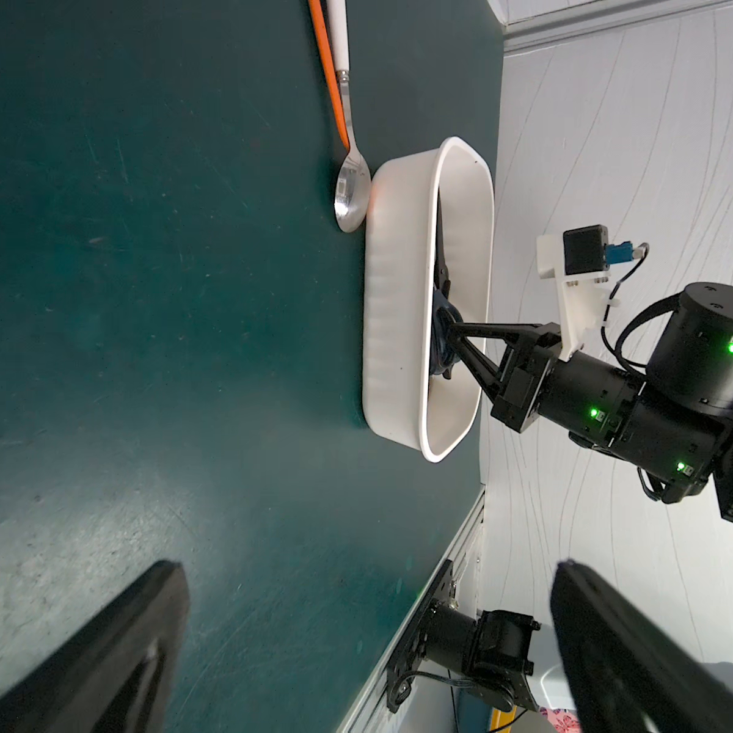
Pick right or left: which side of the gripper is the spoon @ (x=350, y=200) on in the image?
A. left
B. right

A. left

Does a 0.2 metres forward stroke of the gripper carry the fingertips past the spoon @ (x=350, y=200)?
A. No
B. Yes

A. No

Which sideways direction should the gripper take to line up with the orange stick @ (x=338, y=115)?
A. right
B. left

B. left

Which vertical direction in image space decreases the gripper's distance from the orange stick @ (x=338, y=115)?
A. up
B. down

A. up

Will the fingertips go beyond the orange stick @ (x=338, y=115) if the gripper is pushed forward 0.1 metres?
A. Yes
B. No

B. No

